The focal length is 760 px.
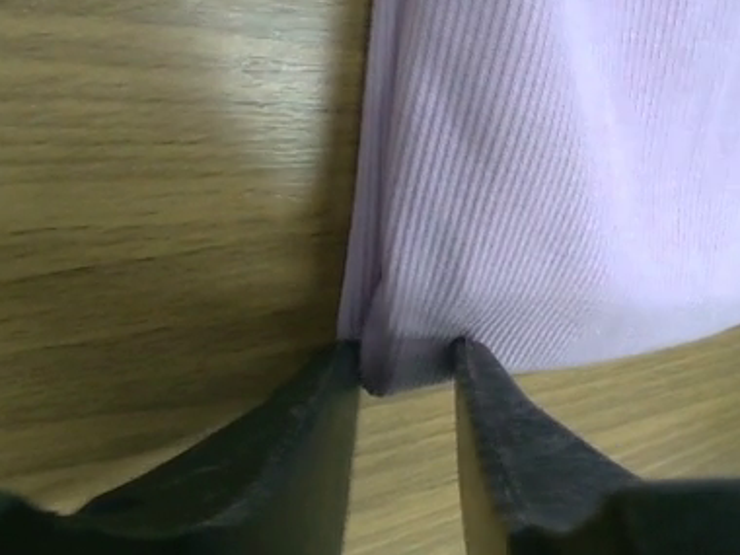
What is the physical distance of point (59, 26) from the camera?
0.099 m

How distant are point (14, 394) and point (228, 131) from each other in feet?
0.173

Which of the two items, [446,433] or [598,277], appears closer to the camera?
[598,277]

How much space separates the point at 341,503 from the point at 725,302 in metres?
0.108

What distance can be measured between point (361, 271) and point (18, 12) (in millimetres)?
66

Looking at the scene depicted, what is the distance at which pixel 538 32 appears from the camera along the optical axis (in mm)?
114

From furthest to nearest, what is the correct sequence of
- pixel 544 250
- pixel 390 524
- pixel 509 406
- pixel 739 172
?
pixel 390 524 > pixel 739 172 > pixel 544 250 > pixel 509 406

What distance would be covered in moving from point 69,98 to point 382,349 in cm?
6.7

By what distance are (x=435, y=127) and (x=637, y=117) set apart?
46 millimetres

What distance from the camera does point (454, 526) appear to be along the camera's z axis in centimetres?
20.3

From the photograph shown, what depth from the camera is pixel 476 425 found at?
97mm

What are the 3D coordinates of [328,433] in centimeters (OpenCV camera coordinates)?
(-0.6, 2.2, 10.9)

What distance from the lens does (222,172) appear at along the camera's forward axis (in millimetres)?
120

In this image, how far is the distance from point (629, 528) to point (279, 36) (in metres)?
0.096

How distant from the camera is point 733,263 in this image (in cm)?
17.1

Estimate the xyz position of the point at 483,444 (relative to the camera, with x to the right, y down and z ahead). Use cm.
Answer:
(1.4, 2.0, 9.0)

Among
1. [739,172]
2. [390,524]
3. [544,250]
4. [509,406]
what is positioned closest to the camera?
[509,406]

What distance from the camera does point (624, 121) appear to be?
140mm

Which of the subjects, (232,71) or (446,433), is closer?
(232,71)

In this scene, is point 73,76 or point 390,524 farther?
point 390,524

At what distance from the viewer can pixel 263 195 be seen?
126 millimetres

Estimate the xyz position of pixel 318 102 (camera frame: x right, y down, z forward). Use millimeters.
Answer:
(-8, -28, 122)

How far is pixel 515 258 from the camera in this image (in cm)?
13.6
